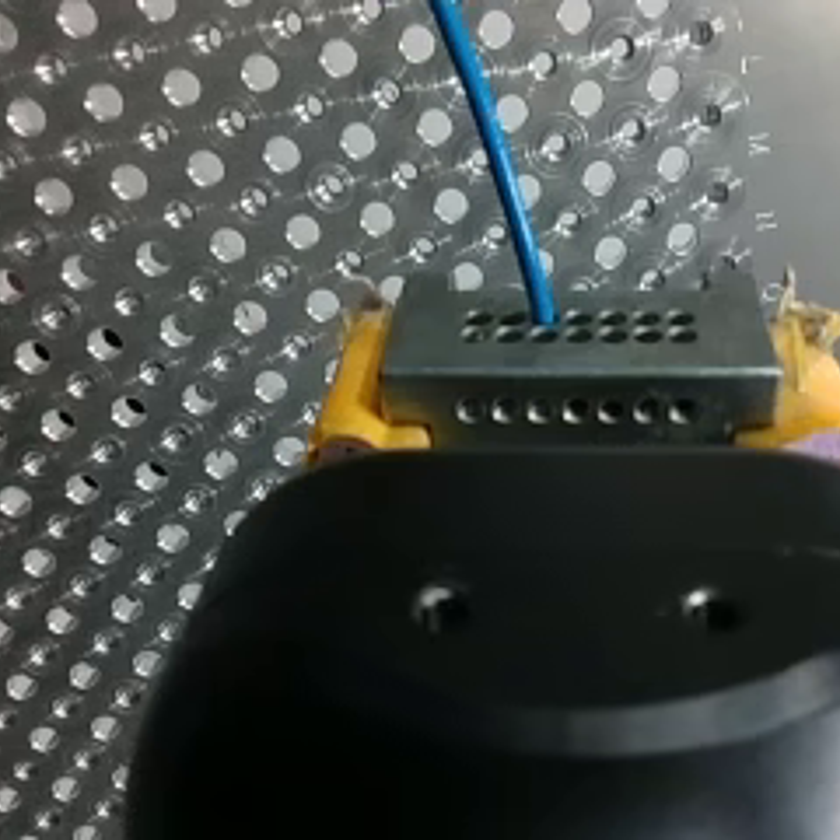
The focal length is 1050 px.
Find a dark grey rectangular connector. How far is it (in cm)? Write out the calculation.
Position in the image: (652, 372)
Edges: (382, 362), (774, 358)
Size in the image = √((774 - 382)² + (362 - 358)²) = 392 px
Actual size ≈ 4.7 cm
Distance = focal length · actual size / size in the image = 1050 · 4.7 / 392 = 12.6 cm
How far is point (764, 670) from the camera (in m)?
0.07
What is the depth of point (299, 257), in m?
0.28
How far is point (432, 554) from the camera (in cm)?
7.7
